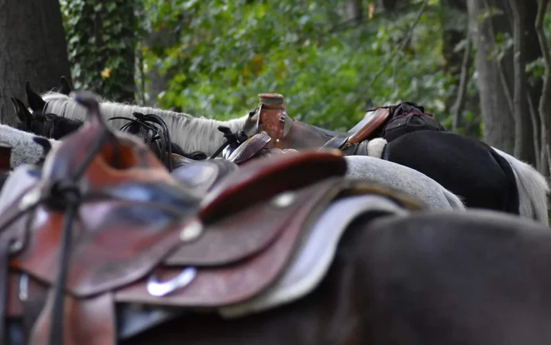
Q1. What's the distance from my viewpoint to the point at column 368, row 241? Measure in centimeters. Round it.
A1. Somewhere near 196 centimeters.

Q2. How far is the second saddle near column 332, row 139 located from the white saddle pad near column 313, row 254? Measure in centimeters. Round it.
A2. Just about 196 centimeters.

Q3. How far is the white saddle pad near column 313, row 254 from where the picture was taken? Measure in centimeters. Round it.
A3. Depth: 196 centimeters.

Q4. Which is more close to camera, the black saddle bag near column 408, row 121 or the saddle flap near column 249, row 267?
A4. I'd say the saddle flap.

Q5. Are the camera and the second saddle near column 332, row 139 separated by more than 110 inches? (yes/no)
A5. Yes.

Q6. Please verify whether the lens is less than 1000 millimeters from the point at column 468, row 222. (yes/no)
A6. No.

